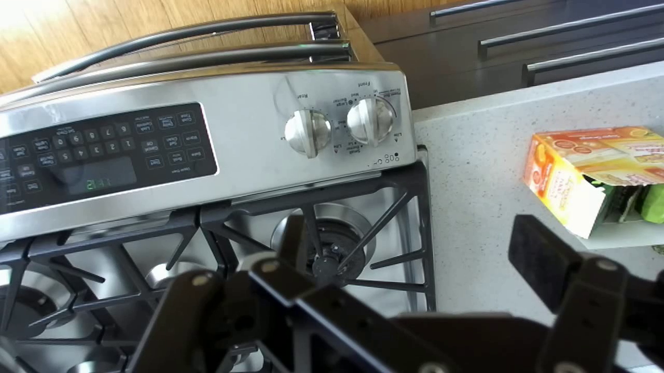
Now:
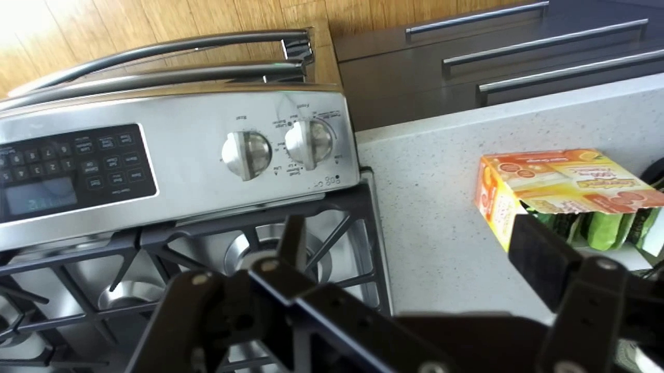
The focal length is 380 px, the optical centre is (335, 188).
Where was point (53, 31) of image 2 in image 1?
[65, 14]
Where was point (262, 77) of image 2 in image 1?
[308, 58]
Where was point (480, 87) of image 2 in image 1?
[528, 66]
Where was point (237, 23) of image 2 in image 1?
[253, 6]
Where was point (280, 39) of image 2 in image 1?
[307, 22]
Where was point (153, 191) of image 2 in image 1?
[214, 170]
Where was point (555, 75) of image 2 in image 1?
[602, 54]
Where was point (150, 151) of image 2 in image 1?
[211, 130]
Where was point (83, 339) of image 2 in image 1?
[132, 319]
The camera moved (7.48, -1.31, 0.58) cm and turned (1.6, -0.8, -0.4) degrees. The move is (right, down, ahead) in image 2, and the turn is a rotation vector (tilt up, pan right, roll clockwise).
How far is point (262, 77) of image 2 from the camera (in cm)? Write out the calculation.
In image 1: (308, 58)
Lens distortion: small
With the camera's turn undone = (308, 58) rotated by (-1.6, 0.8, 0.4) degrees = (314, 70)
Parallax in x = 314 - 262 = 52 px
Pixels from centre = 314 - 335 = -21 px
Depth = (focal length × move right - pixels from centre × move ahead) / parallax = (380 × 7.48 - (-21) × 0.58) / 52 = (2842.4 - (-12.18)) / 52 = 2854.58 / 52 = 54.9 cm
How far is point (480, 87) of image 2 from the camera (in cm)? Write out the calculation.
In image 1: (528, 66)
Lens distortion: small
With the camera's turn undone = (528, 66) rotated by (-1.6, 0.8, 0.4) degrees = (534, 78)
Parallax in x = 534 - 480 = 54 px
Pixels from centre = 534 - 335 = 199 px
Depth = (focal length × move right - pixels from centre × move ahead) / parallax = (380 × 7.48 - 199 × 0.58) / 54 = (2842.4 - 115.42) / 54 = 2726.98 / 54 = 50.5 cm
